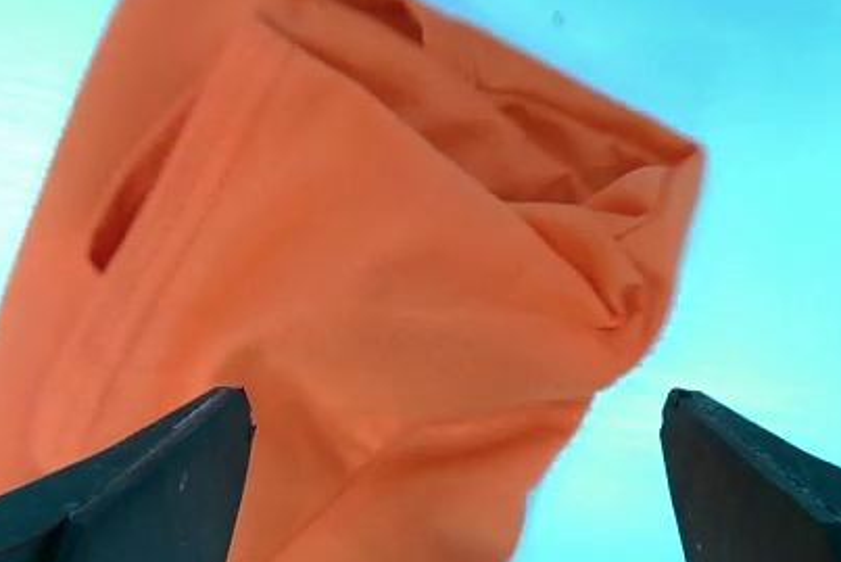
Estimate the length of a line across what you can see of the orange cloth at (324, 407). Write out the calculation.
Real span ≈ 15.3 cm
Edge pixels: (19, 255), (523, 507)
Apparent span = sqrt((523 - 19)^2 + (507 - 255)^2) = 563 px
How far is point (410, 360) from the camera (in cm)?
19.2
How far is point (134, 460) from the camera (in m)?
0.105
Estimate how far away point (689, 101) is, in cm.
25.0
